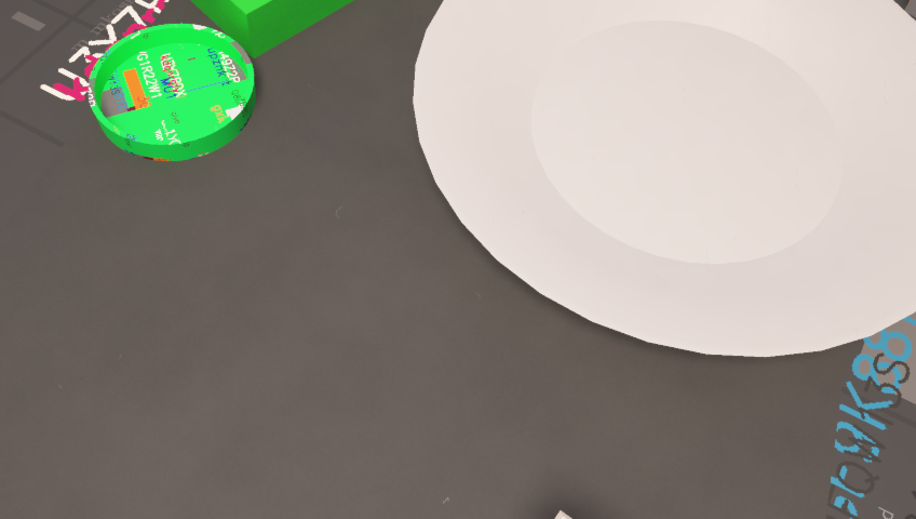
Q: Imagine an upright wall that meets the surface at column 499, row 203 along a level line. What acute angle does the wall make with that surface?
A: 66 degrees.
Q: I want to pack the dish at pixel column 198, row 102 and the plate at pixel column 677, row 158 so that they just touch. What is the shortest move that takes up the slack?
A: 5.9 centimeters.
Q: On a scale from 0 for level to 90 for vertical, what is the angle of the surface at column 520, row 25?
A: 24 degrees.
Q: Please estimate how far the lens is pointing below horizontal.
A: 57 degrees.
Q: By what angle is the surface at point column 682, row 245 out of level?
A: 0 degrees.
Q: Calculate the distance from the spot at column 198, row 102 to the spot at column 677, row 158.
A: 17.5 centimeters.
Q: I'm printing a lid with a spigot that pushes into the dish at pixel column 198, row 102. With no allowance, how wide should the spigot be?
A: 5.4 centimeters.
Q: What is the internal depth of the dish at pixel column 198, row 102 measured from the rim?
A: 0.7 centimeters.
